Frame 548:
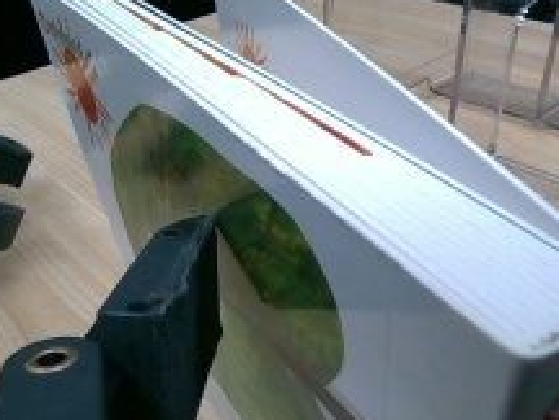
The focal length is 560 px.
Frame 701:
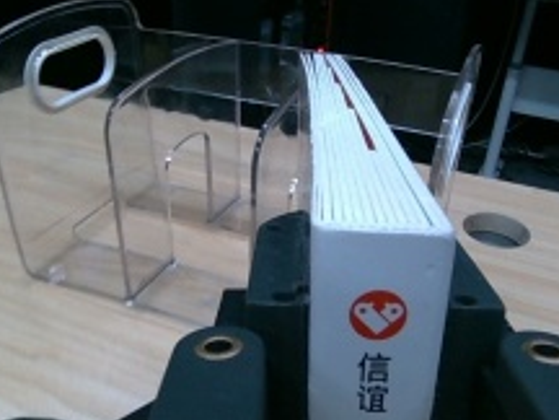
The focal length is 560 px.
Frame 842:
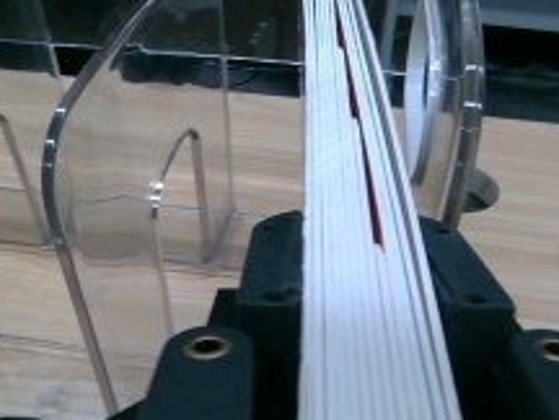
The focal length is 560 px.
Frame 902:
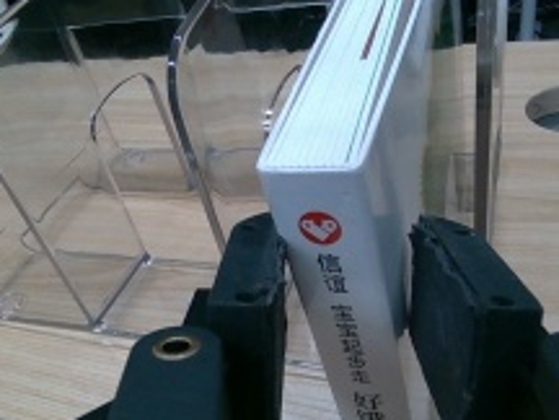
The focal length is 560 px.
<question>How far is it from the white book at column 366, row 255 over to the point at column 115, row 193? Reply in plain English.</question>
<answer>The estimated distance from the point at column 115, row 193 to the white book at column 366, row 255 is 185 mm.</answer>
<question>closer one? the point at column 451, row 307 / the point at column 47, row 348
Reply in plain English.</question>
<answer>In the comparison between the point at column 451, row 307 and the point at column 47, row 348, the closer to the camera is the point at column 451, row 307.</answer>
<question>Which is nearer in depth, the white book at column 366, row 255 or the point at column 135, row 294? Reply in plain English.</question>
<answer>Of the white book at column 366, row 255 and the point at column 135, row 294, the camera is closer to the white book at column 366, row 255.</answer>
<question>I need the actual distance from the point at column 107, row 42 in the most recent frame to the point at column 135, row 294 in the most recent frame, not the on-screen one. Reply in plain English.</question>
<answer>The 3D distance between the point at column 107, row 42 in the most recent frame and the point at column 135, row 294 in the most recent frame comes to 112 mm.</answer>
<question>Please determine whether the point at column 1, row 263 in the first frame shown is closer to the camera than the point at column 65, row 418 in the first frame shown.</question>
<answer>no</answer>
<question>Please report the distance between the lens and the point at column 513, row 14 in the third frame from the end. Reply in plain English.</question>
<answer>The distance between the lens and the point at column 513, row 14 in the third frame from the end is 1705 mm.</answer>
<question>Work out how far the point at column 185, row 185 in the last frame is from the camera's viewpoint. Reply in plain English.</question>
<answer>The point at column 185, row 185 in the last frame lies at roughly 322 mm from the camera.</answer>
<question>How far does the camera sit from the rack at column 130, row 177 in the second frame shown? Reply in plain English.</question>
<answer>Looking through the camera, the rack at column 130, row 177 in the second frame shown is about 302 mm away.</answer>
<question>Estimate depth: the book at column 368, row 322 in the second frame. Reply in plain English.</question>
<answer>Judging by eye, the book at column 368, row 322 in the second frame is 72 mm from the camera.</answer>
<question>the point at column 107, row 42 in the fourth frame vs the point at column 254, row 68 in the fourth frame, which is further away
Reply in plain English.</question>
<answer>Comparing the point at column 107, row 42 in the fourth frame with the point at column 254, row 68 in the fourth frame, the object at greater depth is the point at column 107, row 42 in the fourth frame.</answer>
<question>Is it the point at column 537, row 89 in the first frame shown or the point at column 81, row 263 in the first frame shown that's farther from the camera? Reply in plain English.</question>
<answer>Between the point at column 537, row 89 in the first frame shown and the point at column 81, row 263 in the first frame shown, the greater distance from the camera belongs to the point at column 537, row 89 in the first frame shown.</answer>
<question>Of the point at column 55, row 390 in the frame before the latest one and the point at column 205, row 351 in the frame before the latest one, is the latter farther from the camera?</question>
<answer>no</answer>
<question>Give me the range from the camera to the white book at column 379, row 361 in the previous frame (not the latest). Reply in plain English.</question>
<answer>The range from the camera to the white book at column 379, row 361 in the previous frame (not the latest) is 68 mm.</answer>
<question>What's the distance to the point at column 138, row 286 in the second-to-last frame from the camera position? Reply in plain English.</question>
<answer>The point at column 138, row 286 in the second-to-last frame is at a depth of 161 mm.</answer>
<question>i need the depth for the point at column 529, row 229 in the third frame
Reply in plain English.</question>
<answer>The camera's distance to the point at column 529, row 229 in the third frame comes out to 283 mm.</answer>
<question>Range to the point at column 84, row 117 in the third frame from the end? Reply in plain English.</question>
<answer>The photo places the point at column 84, row 117 in the third frame from the end at a depth of 377 mm.</answer>
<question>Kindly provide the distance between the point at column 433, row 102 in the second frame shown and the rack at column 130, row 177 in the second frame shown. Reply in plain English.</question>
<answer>Going straight from the point at column 433, row 102 in the second frame shown to the rack at column 130, row 177 in the second frame shown covers 180 mm.</answer>
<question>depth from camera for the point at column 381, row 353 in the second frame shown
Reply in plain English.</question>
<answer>The point at column 381, row 353 in the second frame shown sits 73 mm from the camera.</answer>
